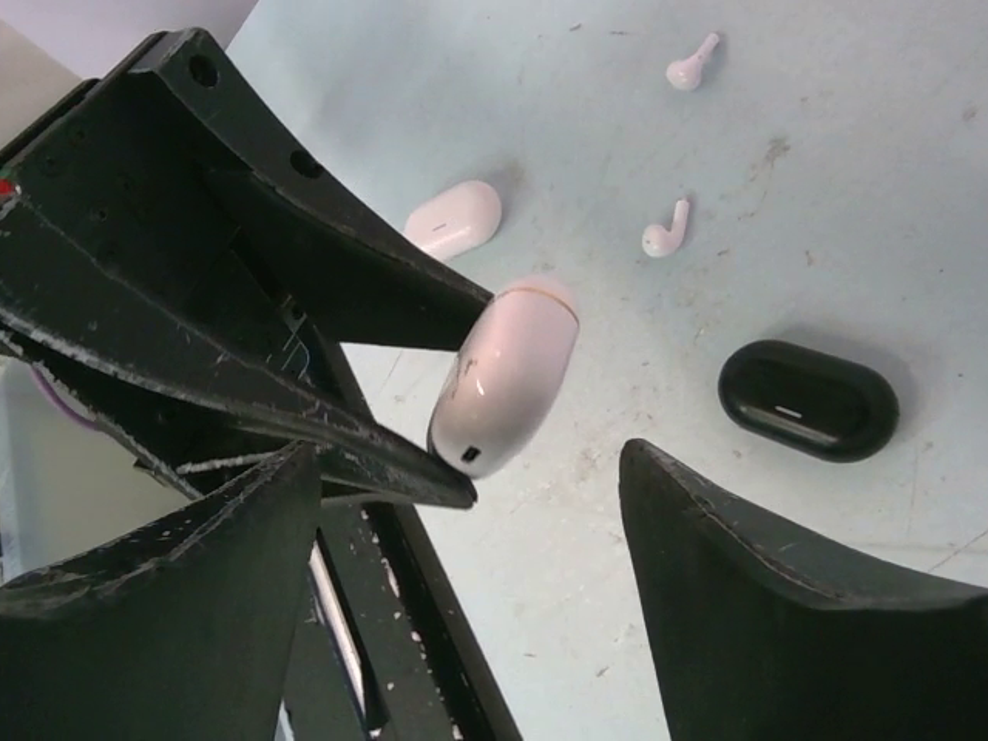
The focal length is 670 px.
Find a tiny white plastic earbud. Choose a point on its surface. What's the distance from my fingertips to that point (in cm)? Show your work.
Where the fingertips would meet: at (466, 451), depth ~ 14.9 cm
Tiny white plastic earbud: at (663, 240), depth ~ 31.7 cm
Ahead = object depth - fingertip depth = 31.7 - 14.9 = 16.8 cm
Right of the fingertips ~ 9.3 cm
Down from the fingertips ~ -8.1 cm
Straight-line distance = sqrt(ahead**2 + right**2 + down**2) = sqrt(16.8**2 + 9.3**2 + (-8.1)**2) = 20.8 cm
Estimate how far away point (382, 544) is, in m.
0.403
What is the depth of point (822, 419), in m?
0.250
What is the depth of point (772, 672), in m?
0.072
